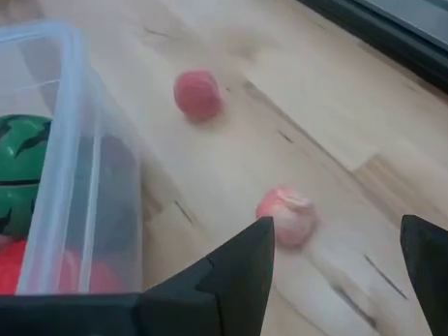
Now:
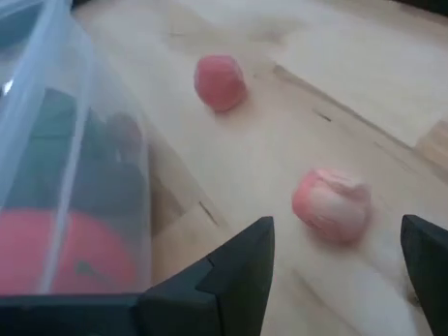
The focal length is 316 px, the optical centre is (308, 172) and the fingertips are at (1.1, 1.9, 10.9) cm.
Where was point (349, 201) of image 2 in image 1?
[299, 216]
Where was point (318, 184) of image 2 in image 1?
[277, 202]
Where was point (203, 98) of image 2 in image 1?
[182, 108]
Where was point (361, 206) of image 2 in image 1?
[308, 219]
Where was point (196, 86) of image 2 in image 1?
[176, 97]
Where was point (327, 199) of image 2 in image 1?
[282, 214]
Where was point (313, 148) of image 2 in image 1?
[275, 165]
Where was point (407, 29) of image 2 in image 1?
[362, 66]
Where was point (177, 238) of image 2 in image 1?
[157, 231]
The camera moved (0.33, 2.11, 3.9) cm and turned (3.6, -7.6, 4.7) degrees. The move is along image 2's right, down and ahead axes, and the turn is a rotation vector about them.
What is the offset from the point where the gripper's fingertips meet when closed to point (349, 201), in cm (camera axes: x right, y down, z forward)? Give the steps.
Match in image 1: (299, 216)
Lens distortion: small
Corrected for the turn = (299, 216) rotated by (-3.6, 7.6, -4.7) degrees = (346, 236)
Shift in y = 236 - 201 = 35 px
Pixels from centre = 236 - 172 = 64 px
Depth = (focal length · move down - pixels from centre · move ahead) / shift = (316 · 2.11 - 64 · 3.9) / 35 = (666.76 - 249.6) / 35 = 417.16 / 35 = 11.9 cm
Right of the camera = (x - centre x) · depth / focal length = (349 - 308) · 11.9 / 316 = 1.5 cm
Down from the camera = (y - centre y) · depth / focal length = (201 - 172) · 11.9 / 316 = 1.1 cm
From the fingertips = (right, down, depth) - fingertips = (1.5, 1.1, 11.9) - (1.1, 1.9, 10.9) = (0.4, -0.8, 1.0) cm
Would the fingertips close on that exact spot? maybe
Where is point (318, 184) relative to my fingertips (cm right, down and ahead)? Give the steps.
Match in image 1: (277, 202)
Lens distortion: small
Corrected for the turn = (277, 202) rotated by (-3.6, 7.6, -4.7) degrees = (322, 223)
Shift in y = 223 - 184 = 39 px
Pixels from centre = 223 - 172 = 51 px
Depth = (focal length · move down - pixels from centre · move ahead) / shift = (316 · 2.11 - 51 · 3.9) / 39 = (666.76 - 198.9) / 39 = 467.86 / 39 = 12.0 cm
Right of the camera = (x - centre x) · depth / focal length = (318 - 308) · 12.0 / 316 = 0.4 cm
Down from the camera = (y - centre y) · depth / focal length = (184 - 172) · 12.0 / 316 = 0.5 cm
From the fingertips = (right, down, depth) - fingertips = (0.4, 0.5, 12.0) - (1.1, 1.9, 10.9) = (-0.7, -1.4, 1.1) cm
Would the fingertips close on that exact spot? no
